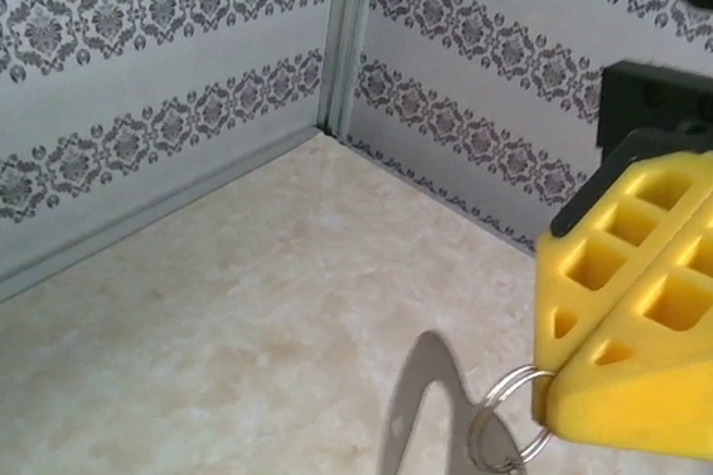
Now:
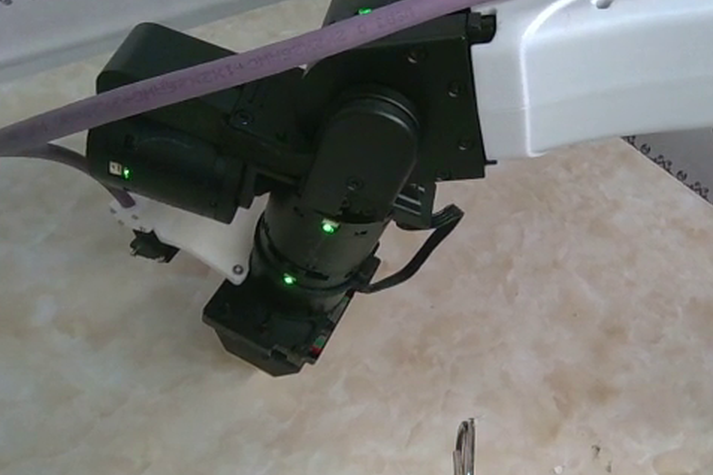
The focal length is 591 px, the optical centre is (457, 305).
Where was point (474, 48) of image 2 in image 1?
moved
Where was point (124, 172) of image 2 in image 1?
moved
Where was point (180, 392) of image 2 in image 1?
out of view
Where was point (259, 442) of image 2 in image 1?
out of view
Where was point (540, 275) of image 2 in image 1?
hidden
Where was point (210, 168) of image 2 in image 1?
moved
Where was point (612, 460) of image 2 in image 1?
out of view
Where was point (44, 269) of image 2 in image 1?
out of view
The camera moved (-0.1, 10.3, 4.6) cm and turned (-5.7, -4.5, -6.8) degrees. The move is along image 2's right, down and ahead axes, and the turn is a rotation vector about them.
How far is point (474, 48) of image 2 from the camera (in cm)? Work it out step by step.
Same point in image 1: it moved, so can't triangulate
Estimated depth: about 18.8 cm
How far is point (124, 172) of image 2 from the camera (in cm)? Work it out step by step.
Same point in image 1: it moved, so can't triangulate
Estimated depth: about 23.7 cm
